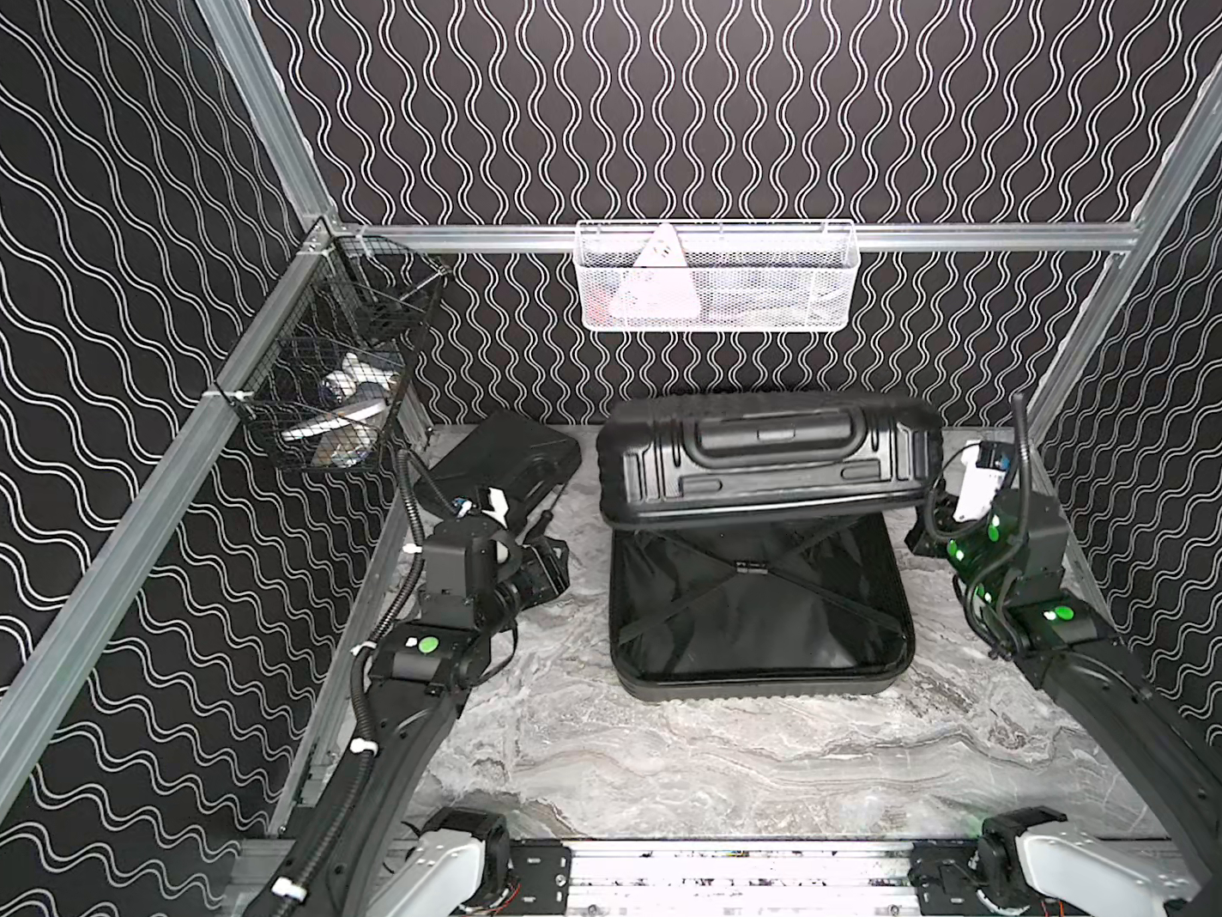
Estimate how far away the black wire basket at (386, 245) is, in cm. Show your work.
Endpoints: (321, 220), (450, 270)
Physical size: about 19.0 cm
Apparent size = sqrt((450 - 321)^2 + (270 - 220)^2) = 138 px
Focal length: about 640 px
Distance from the camera = focal length * physical size / apparent size = 640 * 19.0 / 138 = 88.1 cm
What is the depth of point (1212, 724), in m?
0.82
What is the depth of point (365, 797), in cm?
44.9
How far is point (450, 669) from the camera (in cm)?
52.7
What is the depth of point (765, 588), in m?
0.92
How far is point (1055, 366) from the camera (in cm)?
114.1
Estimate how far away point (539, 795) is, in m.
0.82
